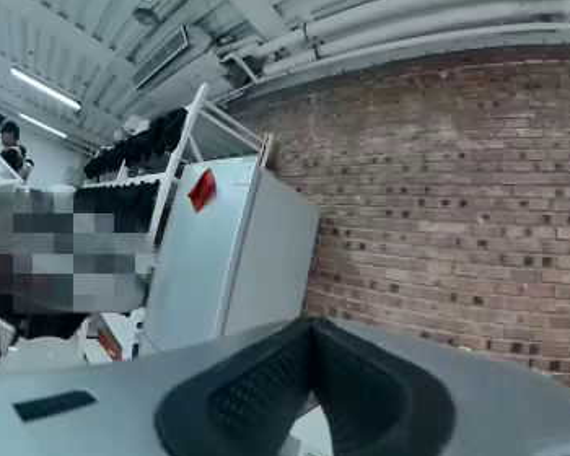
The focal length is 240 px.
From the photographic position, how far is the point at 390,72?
1.309 m

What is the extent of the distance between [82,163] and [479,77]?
24.270ft

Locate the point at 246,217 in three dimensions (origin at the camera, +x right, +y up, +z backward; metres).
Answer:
(-0.137, 0.037, -0.876)

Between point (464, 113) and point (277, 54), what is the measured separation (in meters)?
1.456

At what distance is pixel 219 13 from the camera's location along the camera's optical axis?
1.613m

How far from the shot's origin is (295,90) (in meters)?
1.813

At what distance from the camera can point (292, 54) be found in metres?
1.550

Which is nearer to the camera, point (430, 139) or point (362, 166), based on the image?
point (430, 139)

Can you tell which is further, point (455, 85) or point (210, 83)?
point (210, 83)

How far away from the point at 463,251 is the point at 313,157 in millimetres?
1025

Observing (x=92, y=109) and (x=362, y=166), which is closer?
(x=362, y=166)

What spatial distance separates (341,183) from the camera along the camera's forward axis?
53.38 inches

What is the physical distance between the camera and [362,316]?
111.6 centimetres

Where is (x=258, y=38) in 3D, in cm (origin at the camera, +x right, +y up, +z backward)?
(-24.0, 145.2, -157.1)

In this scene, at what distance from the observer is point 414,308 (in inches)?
38.61

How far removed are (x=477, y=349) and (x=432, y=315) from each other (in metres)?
0.239

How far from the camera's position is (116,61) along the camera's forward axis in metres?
2.364

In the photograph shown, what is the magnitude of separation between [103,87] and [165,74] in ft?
6.465

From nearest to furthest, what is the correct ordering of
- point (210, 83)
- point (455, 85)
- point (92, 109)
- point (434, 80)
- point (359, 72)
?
point (455, 85) < point (434, 80) < point (359, 72) < point (210, 83) < point (92, 109)

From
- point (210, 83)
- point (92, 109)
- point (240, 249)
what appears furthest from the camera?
point (92, 109)

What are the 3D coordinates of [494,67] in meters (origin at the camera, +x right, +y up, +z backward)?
(1.151, 0.865, -0.895)

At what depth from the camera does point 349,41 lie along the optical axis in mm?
1230

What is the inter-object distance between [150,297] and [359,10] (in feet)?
6.080
